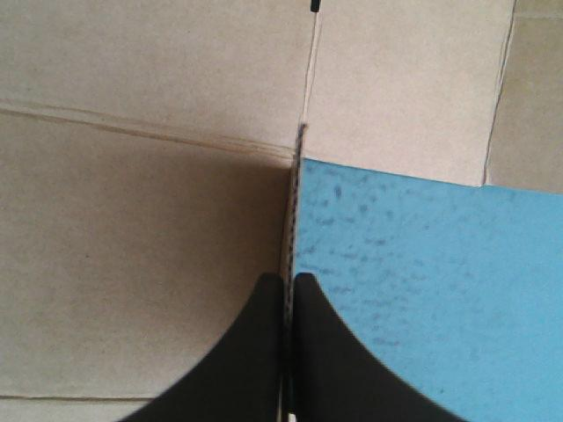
<question>how far between the point at column 249, row 214 and the point at column 206, row 163
A) 29 mm
B) 17 mm
C) 9 mm</question>
<answer>A)</answer>
<question>So how far away from us is the point at column 337, row 280 in this picture?
A) 210 mm
B) 334 mm</question>
<answer>A)</answer>
<question>what depth is the point at column 249, row 214 at
A) 80 mm
B) 124 mm
C) 191 mm</question>
<answer>C)</answer>
<question>Who's closer to the camera, the point at column 76, row 170 or the point at column 355, row 134?
A) the point at column 355, row 134
B) the point at column 76, row 170</question>
<answer>B)</answer>
<question>am i right that the point at column 206, row 163 is further from camera than the point at column 432, row 175
A) Yes
B) No</question>
<answer>B)</answer>
<question>Depth estimate for the point at column 205, row 328, please.
A) 191 mm
B) 344 mm
C) 622 mm
D) 1125 mm</question>
<answer>A)</answer>
